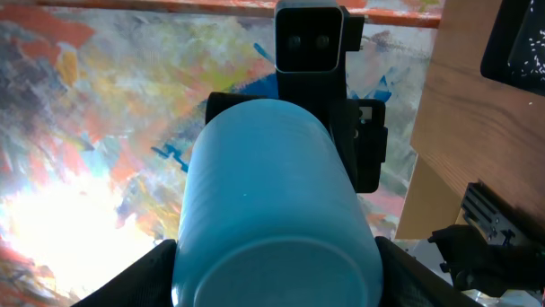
<question>Tell me if the spot at (330, 268) is nearer to the camera than 16 cm.</question>
<answer>yes</answer>
<question>Between the spot at (512, 176) and the spot at (415, 138), what's closest to the camera?</question>
<answer>spot at (512, 176)</answer>
<question>I'd like the distance from the camera to the spot at (342, 15). [centimeters] Number only.</question>
<answer>17.3</answer>
<question>Tell me the distance from the viewpoint to the spot at (280, 149). [centimeters] Number only.</question>
<answer>9.6</answer>
<question>How far off is the spot at (181, 181) from whoever took this picture, in centimeters? Number only.</question>
<answer>106.0</answer>
<question>Where along the depth axis is the spot at (373, 264), counting from the camera, in centimeters? Number only.</question>
<answer>7.6</answer>
<question>How far from the spot at (181, 181) is the spot at (330, 268), in centimeters? Number only.</question>
<answer>104.7</answer>
